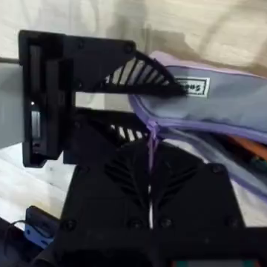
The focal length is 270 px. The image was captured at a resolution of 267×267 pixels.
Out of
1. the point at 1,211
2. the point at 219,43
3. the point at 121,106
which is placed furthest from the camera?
the point at 1,211

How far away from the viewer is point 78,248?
99mm

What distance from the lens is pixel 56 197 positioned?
1.475 feet

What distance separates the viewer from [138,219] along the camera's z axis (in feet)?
0.389

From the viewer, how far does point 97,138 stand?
0.694 feet

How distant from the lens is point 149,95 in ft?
0.740

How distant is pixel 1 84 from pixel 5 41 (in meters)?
0.265

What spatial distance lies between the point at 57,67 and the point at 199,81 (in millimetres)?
121

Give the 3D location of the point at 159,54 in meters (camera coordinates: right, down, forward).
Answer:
(0.029, -0.086, 0.294)

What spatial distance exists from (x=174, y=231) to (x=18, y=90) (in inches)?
5.49

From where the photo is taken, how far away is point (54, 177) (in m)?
0.438

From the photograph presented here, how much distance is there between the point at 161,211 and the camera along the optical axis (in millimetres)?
121

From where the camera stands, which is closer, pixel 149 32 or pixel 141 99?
pixel 141 99

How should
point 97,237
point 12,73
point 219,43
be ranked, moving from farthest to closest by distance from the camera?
1. point 219,43
2. point 12,73
3. point 97,237

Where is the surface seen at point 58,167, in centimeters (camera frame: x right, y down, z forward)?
(-11.5, 5.3, 42.7)

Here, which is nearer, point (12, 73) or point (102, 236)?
point (102, 236)

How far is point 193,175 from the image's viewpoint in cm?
14.0

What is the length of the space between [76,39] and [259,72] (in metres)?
0.180

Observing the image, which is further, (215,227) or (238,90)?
(238,90)

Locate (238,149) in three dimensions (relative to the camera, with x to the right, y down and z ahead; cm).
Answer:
(10.0, 1.5, 25.4)

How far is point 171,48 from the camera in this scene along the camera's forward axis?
29.6 centimetres

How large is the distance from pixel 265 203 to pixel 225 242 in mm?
238

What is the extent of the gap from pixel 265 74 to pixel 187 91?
93 millimetres
